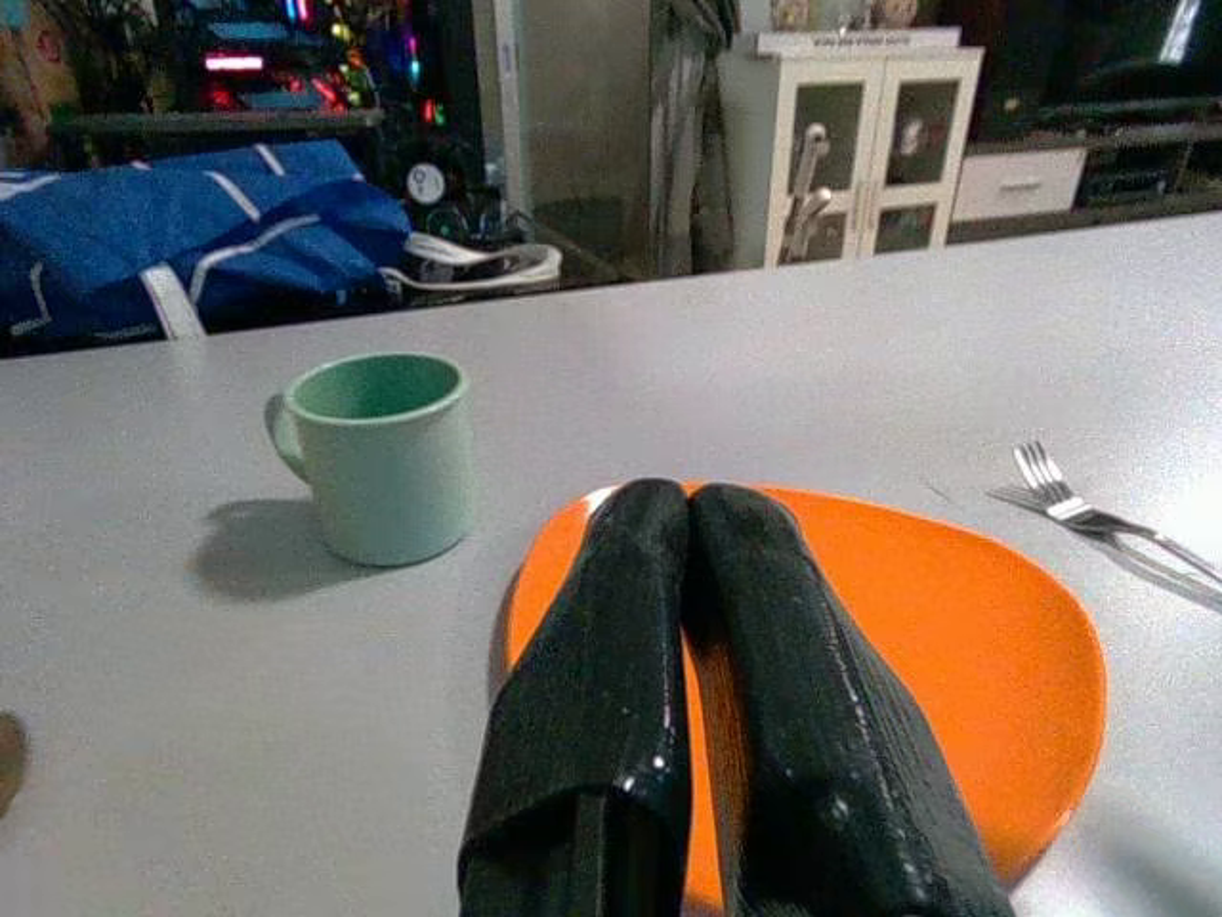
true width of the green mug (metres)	0.078
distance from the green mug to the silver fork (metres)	0.363
